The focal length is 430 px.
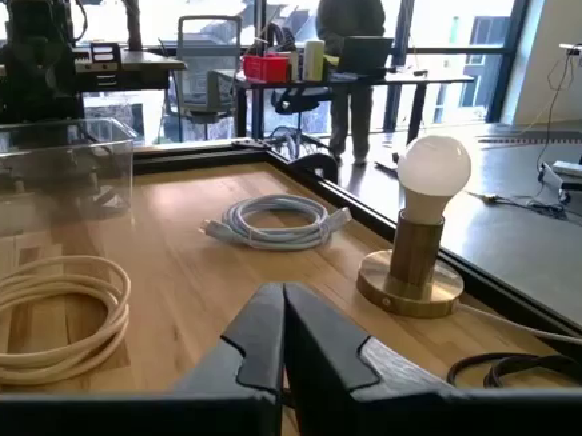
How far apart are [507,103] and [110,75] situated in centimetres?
542.0

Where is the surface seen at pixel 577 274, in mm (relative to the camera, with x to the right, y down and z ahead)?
(1392, 277, 2251)

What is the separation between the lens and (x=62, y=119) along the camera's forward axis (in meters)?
0.622

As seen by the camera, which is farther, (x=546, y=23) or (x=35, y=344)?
(x=546, y=23)

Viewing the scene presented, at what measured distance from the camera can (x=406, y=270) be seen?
1.359 feet

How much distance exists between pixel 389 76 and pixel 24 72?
2.686 metres

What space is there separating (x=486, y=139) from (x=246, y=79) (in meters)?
3.025

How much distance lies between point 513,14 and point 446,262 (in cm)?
533.7

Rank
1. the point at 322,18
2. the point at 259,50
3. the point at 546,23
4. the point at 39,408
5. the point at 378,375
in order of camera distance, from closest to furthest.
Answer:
the point at 39,408
the point at 378,375
the point at 259,50
the point at 322,18
the point at 546,23

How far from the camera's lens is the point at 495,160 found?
3.913 m

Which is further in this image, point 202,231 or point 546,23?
point 546,23

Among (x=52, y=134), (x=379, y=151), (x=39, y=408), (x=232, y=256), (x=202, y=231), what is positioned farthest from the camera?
(x=379, y=151)

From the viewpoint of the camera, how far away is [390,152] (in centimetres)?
376.8

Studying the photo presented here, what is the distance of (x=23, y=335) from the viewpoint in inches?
13.04

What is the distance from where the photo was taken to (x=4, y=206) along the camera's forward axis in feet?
1.558

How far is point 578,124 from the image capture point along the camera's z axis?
4.928 m

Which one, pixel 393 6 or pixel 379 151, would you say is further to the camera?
pixel 393 6

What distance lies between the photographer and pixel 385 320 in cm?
39.1

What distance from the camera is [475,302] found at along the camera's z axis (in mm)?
424

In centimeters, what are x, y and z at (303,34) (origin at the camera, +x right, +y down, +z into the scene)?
(9.5, -150.8, 358.6)

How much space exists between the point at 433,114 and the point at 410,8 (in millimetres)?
1153

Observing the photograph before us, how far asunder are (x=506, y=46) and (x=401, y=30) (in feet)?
4.608

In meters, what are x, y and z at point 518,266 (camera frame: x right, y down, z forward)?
(1.132, 0.243, 2.282)
